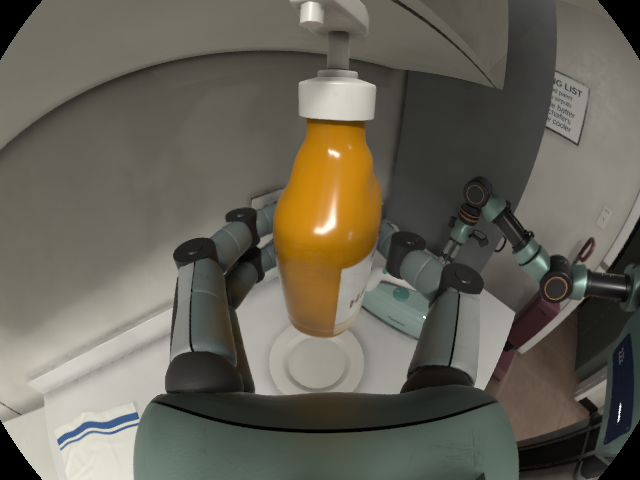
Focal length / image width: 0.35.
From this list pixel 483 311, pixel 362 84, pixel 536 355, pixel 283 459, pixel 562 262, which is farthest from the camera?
pixel 536 355

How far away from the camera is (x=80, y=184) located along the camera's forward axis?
20.2 cm

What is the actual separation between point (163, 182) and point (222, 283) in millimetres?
372

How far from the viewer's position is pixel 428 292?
0.084 m

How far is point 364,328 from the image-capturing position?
1.663ft

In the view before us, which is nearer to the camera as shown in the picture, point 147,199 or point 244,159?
point 147,199

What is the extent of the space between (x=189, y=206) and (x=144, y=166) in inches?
4.86

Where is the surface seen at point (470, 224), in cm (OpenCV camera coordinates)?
(38.5, -4.0, 47.5)

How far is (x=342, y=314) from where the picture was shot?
108 mm

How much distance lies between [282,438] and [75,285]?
553 millimetres

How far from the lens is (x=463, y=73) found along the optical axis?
298mm

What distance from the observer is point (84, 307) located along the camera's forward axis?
273 mm

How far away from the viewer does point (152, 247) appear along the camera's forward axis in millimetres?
358

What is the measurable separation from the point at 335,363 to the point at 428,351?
450mm

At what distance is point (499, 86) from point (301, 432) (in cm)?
59.9

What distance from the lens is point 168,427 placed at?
0.020 meters

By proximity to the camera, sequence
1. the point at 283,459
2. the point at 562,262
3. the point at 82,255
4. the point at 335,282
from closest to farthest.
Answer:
1. the point at 283,459
2. the point at 335,282
3. the point at 82,255
4. the point at 562,262

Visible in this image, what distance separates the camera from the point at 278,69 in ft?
1.105

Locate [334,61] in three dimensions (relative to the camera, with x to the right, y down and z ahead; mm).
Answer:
(5, -67, 64)

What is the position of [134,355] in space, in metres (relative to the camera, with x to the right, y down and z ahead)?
(-0.495, 0.308, 0.385)

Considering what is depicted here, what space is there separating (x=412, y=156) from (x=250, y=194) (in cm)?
55.4

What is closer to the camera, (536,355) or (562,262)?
(562,262)
